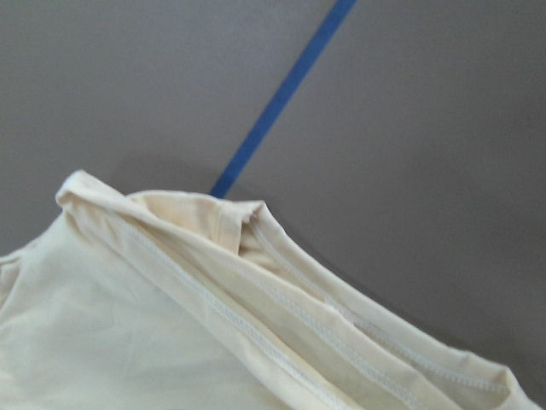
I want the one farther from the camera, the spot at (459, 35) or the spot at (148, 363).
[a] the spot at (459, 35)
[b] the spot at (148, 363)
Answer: [b] the spot at (148, 363)
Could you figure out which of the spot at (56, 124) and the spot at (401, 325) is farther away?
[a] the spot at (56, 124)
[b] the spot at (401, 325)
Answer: [a] the spot at (56, 124)
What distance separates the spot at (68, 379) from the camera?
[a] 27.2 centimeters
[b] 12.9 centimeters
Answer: [a] 27.2 centimeters
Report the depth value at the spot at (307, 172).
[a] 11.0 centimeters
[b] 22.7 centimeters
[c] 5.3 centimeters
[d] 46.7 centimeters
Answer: [b] 22.7 centimeters
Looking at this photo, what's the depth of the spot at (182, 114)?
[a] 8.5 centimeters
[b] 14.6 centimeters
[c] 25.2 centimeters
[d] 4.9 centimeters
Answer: [c] 25.2 centimeters
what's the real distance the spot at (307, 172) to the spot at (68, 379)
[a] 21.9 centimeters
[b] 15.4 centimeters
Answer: [a] 21.9 centimeters
